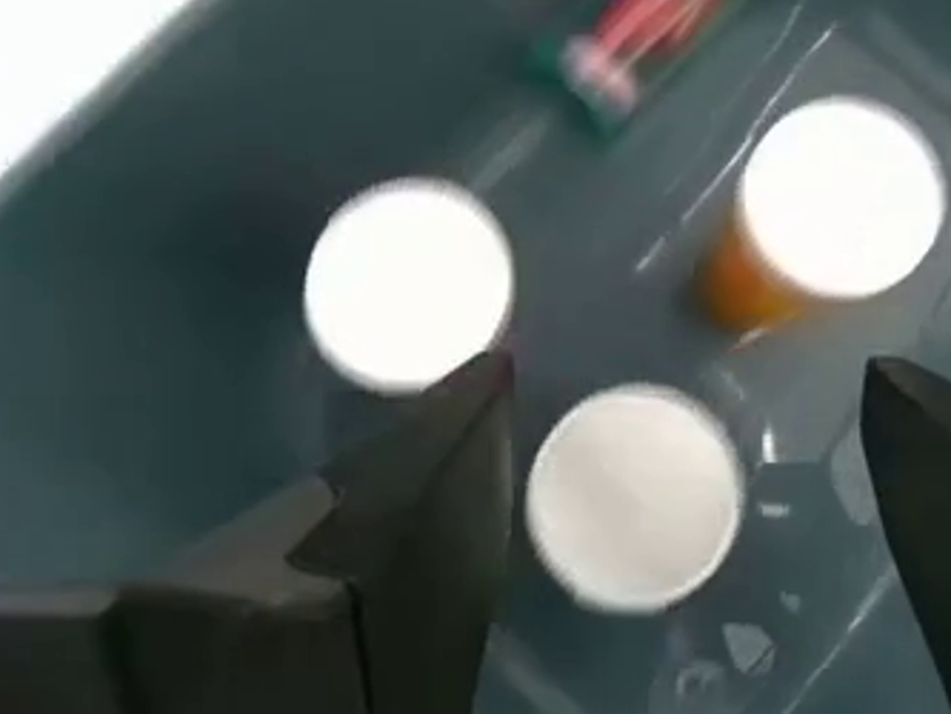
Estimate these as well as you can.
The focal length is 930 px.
- Tell me the width of the medicine bottle at pixel (x=638, y=495) in the real world. Measure in mm.
= 27
- how far is the blue bin at pixel (x=89, y=224) from the medicine bottle at pixel (x=638, y=495) in real life
Measure in mm.
= 74
- Can you tell how far the blue bin at pixel (x=89, y=224) is from the camera? Measure in mm.
= 111
